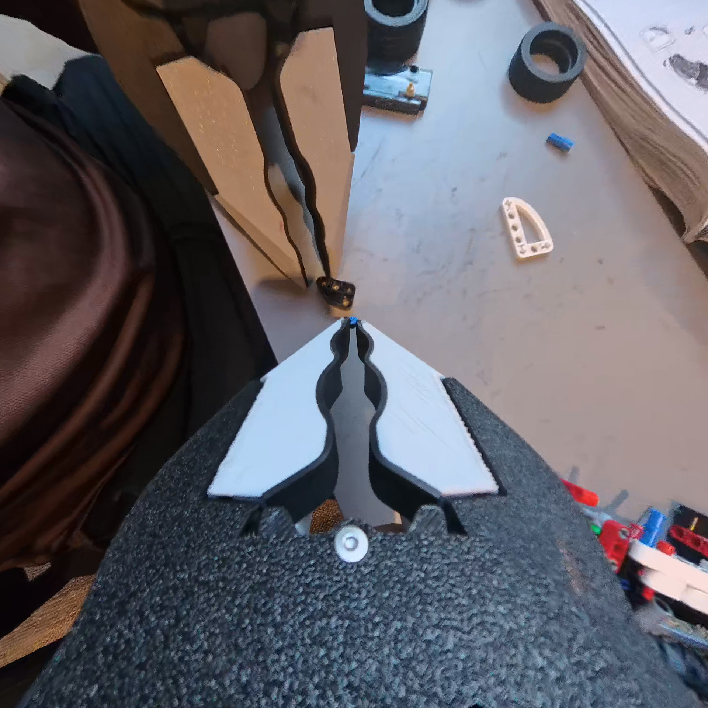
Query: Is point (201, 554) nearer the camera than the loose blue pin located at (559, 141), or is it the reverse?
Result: point (201, 554)
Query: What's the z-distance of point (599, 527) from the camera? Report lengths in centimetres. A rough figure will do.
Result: 16 centimetres
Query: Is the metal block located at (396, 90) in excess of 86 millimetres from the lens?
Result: yep
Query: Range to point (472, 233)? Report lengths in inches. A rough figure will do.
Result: 7 inches
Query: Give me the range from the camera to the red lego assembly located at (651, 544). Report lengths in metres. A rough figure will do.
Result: 0.13 metres
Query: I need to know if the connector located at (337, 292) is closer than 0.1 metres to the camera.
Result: nope
